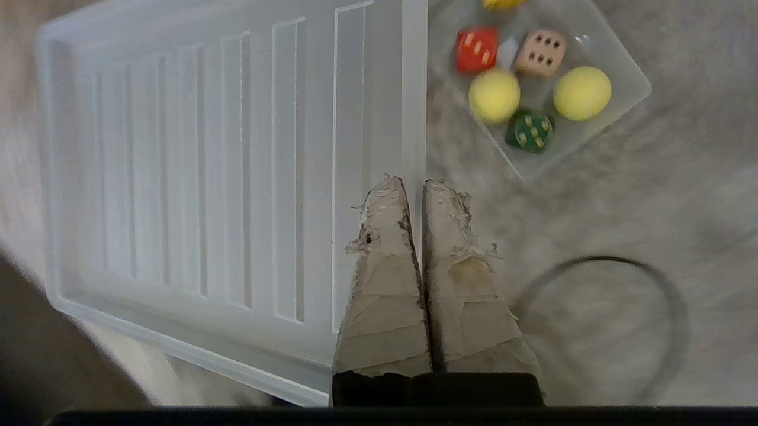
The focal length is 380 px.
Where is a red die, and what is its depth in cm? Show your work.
Location: (477, 48)
Edges: (476, 27), (476, 73)
Apparent size = 73 − 27 = 46 px
Real size ≈ 5.7 cm
Distance from the camera = focal length × real size / apparent size = 380 × 5.7 / 46 = 47.1 cm
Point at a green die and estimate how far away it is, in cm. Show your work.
Location: (529, 131)
Edges: (507, 125), (550, 137)
Apparent size = √((550 − 507)² + (137 − 125)²) = 45 px
Real size ≈ 5.6 cm
Distance from the camera = focal length × real size / apparent size = 380 × 5.6 / 45 = 47.3 cm
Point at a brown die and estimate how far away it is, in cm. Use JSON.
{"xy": [540, 54], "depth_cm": 47.6}
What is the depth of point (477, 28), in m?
0.52
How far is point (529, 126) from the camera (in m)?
0.49
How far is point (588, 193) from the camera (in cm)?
54.9
